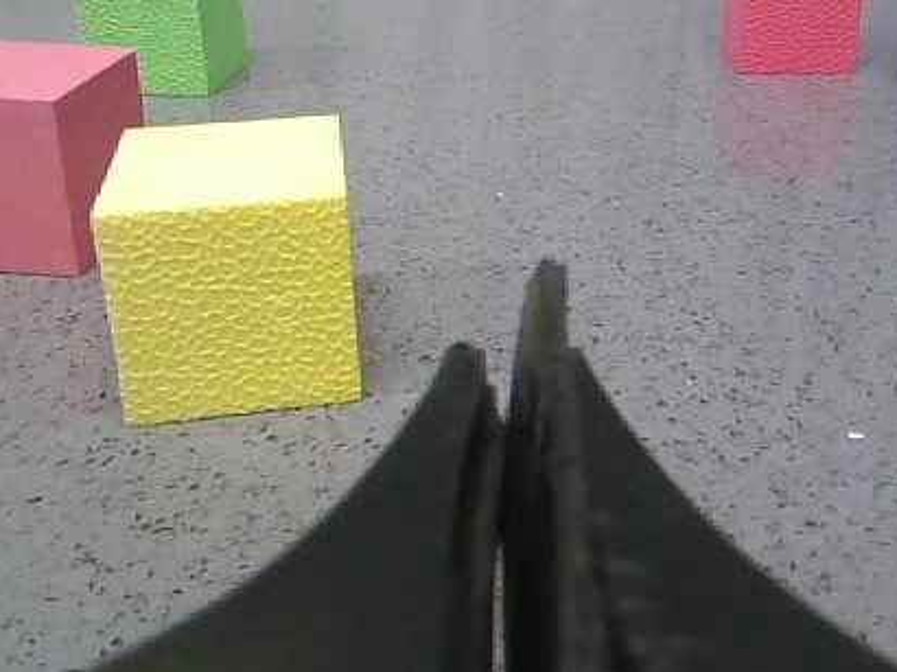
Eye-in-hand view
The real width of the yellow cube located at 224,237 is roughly 5.9 cm.
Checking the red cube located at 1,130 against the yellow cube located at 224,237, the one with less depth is the yellow cube.
